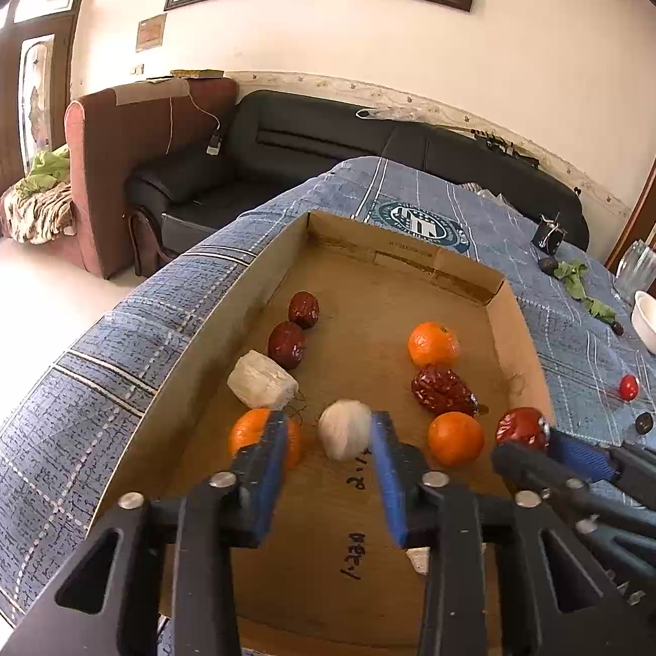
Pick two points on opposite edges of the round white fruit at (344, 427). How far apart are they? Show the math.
Real span ≈ 3.1 cm
Opposite edges: (344, 399), (344, 461)
Span in pixels = 461 − 399 = 62 px
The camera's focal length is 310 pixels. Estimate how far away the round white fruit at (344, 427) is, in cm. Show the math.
Distance from the camera = focal length × real span / span in pixels = 310 × 3.1 / 62 = 15.5 cm
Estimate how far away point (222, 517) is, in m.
0.061
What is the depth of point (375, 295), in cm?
25.4
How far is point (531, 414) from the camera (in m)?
0.133
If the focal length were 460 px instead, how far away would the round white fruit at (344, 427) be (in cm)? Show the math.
Distance from the camera = focal length × real span / span in pixels = 460 × 3.1 / 62 = 23.0 cm
